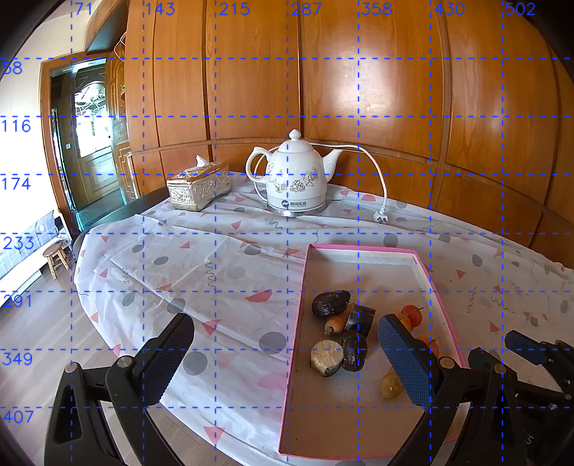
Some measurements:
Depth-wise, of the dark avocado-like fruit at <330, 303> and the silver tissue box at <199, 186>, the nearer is the dark avocado-like fruit.
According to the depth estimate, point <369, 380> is 18.7cm from the camera.
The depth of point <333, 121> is 50.4cm.
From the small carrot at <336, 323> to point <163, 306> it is 23.9cm.
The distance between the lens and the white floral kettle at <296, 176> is 46.1cm.
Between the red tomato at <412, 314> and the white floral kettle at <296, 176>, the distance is 35.8cm.
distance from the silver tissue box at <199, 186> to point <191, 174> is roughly 5.2cm
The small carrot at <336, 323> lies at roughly 23.1cm from the camera.
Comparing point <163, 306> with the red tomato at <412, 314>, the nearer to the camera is the red tomato at <412, 314>.
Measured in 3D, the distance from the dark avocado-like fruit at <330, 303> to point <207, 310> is 16.2cm.
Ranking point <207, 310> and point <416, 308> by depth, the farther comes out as point <207, 310>.
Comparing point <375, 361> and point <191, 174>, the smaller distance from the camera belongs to point <375, 361>.
